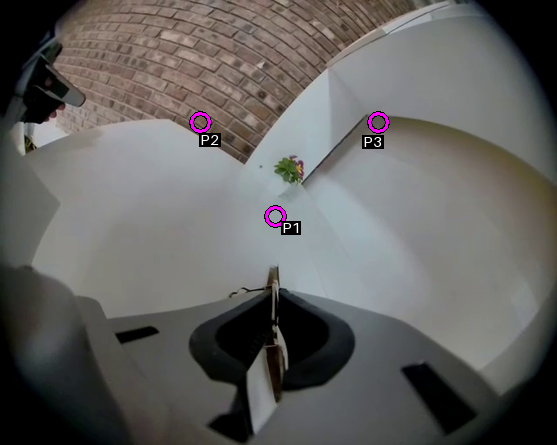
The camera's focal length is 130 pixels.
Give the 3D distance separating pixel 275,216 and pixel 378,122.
25.0 in.
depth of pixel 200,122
17.4 in.
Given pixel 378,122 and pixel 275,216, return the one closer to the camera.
Pixel 275,216.
